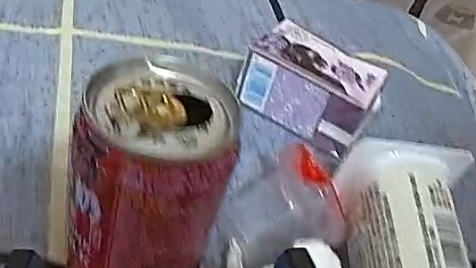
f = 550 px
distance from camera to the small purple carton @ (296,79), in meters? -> 0.278 meters from the camera.
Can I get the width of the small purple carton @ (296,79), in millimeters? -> It's about 72 millimeters across.
